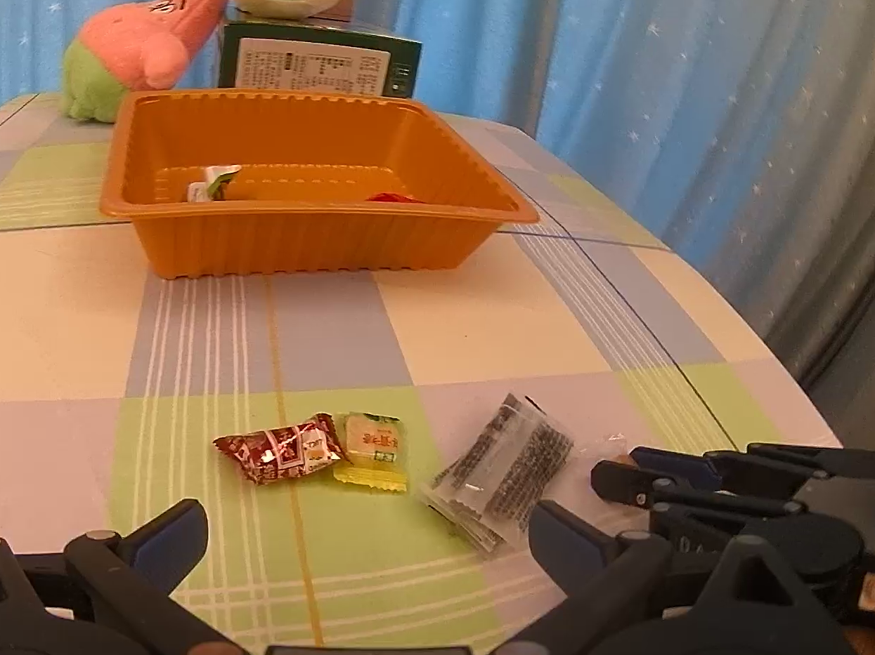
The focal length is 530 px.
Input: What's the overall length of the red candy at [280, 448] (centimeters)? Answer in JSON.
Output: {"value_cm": 4.2}
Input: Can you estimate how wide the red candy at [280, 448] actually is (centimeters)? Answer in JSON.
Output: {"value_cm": 2.1}
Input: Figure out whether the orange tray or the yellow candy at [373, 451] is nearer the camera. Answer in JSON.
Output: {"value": "yellow candy"}
